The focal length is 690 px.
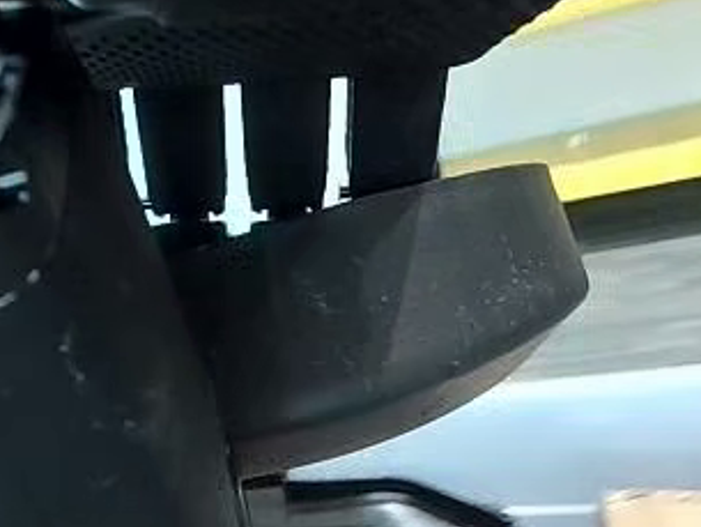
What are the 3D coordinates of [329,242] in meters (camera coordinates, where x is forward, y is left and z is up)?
(0.087, 0.003, 0.003)

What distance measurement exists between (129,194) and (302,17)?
22 mm

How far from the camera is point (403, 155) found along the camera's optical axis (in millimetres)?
108

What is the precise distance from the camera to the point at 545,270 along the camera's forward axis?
0.312ft

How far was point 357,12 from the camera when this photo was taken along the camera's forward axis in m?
0.065

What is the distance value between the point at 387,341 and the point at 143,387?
0.031 meters

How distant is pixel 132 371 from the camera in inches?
2.39

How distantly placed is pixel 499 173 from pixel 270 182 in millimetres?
39

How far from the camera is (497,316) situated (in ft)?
0.292

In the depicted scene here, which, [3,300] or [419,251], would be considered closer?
[3,300]

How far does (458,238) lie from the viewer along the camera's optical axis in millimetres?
92

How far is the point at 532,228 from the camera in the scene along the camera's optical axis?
0.097m

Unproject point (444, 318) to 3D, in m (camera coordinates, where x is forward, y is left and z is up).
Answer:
(0.086, -0.011, -0.007)

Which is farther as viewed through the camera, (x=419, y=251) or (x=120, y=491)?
(x=419, y=251)

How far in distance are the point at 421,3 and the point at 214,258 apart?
3.6 cm

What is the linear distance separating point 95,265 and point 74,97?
0.58 inches

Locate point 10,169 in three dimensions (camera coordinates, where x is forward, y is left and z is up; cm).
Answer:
(5.1, 2.7, 0.8)

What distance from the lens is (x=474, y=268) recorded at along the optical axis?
91 mm

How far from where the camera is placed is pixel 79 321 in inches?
2.23

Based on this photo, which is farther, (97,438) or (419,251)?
(419,251)

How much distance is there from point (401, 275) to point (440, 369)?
0.012m
